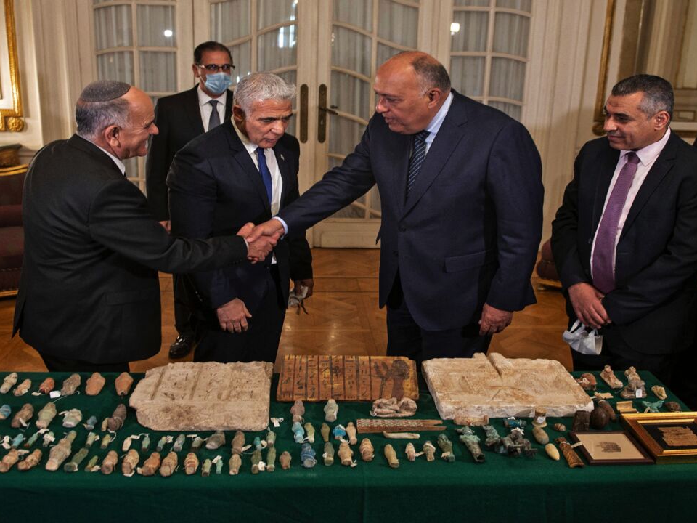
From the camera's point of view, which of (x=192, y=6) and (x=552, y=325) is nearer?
(x=552, y=325)

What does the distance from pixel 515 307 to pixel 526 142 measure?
0.62 meters

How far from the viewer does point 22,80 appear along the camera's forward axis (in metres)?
6.61

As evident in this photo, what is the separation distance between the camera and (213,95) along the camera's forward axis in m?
4.47

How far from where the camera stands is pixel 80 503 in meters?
1.69

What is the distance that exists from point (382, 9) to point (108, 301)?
17.2 ft

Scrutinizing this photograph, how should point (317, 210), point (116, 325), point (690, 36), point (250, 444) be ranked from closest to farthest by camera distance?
point (250, 444) < point (116, 325) < point (317, 210) < point (690, 36)

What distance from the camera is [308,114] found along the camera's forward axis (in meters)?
6.91

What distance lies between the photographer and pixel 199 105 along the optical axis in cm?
447

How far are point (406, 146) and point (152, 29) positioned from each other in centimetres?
487

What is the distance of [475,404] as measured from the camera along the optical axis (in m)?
2.00

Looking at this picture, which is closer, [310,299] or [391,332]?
[391,332]

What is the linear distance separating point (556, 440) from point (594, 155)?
1376 millimetres

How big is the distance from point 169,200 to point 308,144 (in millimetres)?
4384

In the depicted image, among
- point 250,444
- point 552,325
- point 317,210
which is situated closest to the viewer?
point 250,444

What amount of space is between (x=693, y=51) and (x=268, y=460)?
6.60 m

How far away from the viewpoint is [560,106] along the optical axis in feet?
22.8

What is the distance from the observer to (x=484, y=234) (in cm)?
266

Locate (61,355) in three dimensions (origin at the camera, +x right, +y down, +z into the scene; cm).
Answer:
(-100, 33, 241)

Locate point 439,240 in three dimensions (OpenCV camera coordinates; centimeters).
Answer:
(35, -8, 264)

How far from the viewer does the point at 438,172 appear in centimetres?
256

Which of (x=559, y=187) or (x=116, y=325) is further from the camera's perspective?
(x=559, y=187)

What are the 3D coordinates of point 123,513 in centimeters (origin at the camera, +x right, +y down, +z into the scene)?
(-56, 62, 170)
